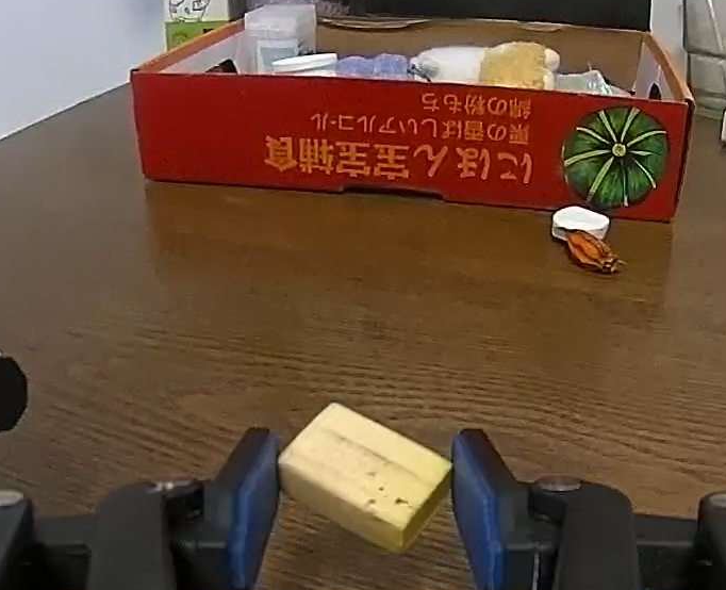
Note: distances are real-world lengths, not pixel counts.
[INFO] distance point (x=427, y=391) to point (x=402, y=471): 150 millimetres
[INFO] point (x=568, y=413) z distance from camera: 281 millimetres
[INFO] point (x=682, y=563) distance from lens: 89 millimetres
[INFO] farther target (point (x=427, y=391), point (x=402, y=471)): Point (x=427, y=391)
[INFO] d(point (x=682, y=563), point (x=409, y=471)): 67 millimetres
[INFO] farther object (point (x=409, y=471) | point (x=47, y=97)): Point (x=47, y=97)
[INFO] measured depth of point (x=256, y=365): 312 millimetres
